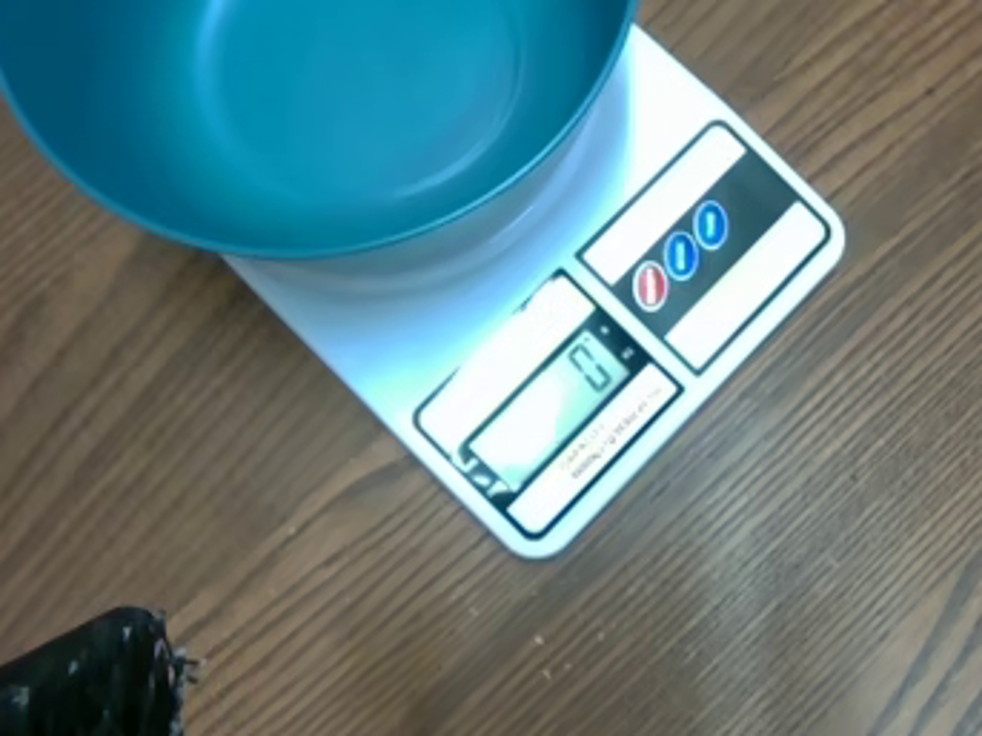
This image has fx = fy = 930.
### How far is the fingertip position from the white scale near (539, 333), in cm? A rough figure will do.
About 21 centimeters.

### What's the lateral misalignment of the blue bowl near (310, 1) relative to the jaws, in cm? A rough figure will do.
Left: 10 centimeters.

### So how far away from us is the blue bowl near (310, 1) in this picture, in cm? A rough figure will do.
About 30 centimeters.

